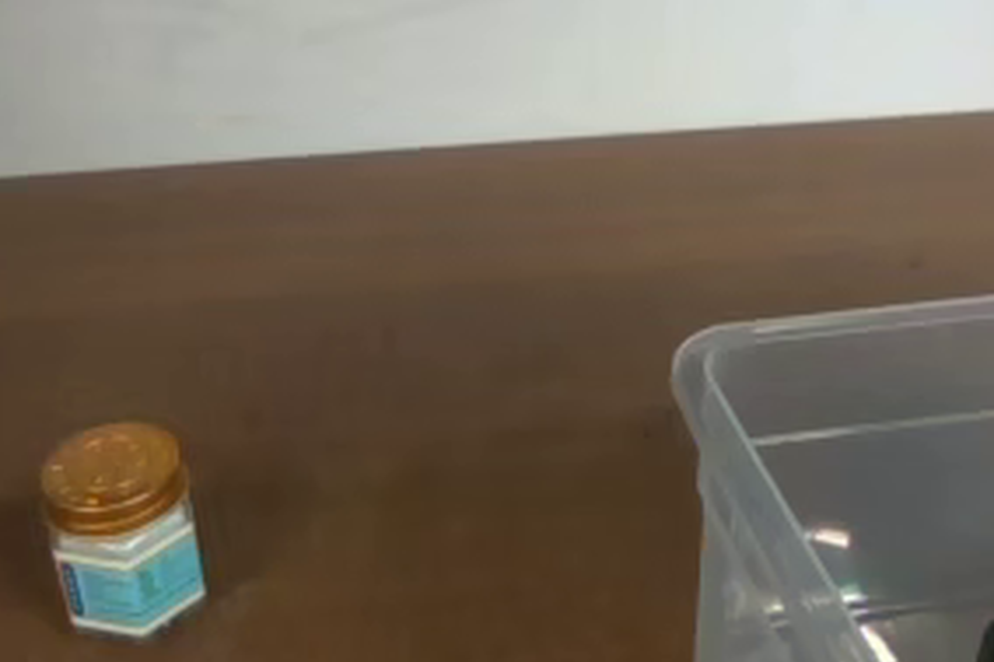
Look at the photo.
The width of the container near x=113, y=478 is 3.7 cm.
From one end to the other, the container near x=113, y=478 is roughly 5.9 cm.
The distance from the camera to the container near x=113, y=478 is 30.8 cm.
